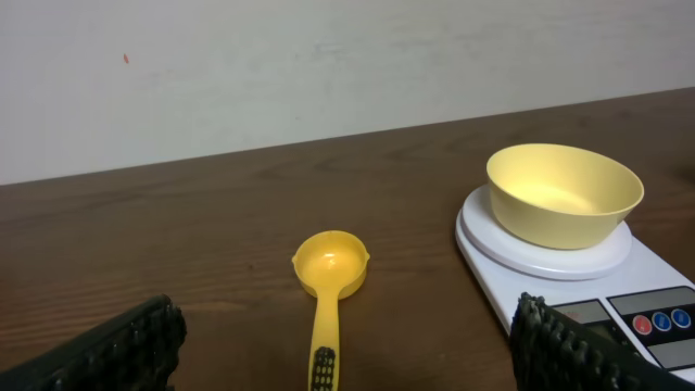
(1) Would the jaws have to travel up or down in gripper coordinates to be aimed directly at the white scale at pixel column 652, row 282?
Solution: It's down in the gripper's frame.
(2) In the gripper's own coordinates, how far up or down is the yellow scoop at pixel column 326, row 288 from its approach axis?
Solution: Move the gripper 12.8 cm down.
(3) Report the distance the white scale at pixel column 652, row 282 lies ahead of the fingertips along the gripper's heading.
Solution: Around 14.2 cm to go.
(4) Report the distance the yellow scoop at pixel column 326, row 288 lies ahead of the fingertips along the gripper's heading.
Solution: Around 16.2 cm to go.
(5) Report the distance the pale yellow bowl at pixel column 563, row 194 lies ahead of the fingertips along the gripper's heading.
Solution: Around 23.4 cm to go.
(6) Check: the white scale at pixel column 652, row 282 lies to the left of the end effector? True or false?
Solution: False.
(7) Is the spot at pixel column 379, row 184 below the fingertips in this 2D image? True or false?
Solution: False.
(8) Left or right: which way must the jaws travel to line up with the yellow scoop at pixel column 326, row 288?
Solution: It's left for the yellow scoop at pixel column 326, row 288.
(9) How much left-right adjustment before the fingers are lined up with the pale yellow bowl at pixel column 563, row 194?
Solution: Estimate: 20.5 cm right.
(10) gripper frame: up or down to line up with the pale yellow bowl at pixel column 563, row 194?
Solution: Move down.
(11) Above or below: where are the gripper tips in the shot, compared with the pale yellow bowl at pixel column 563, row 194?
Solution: The gripper tips appear below the pale yellow bowl at pixel column 563, row 194 in the shot.
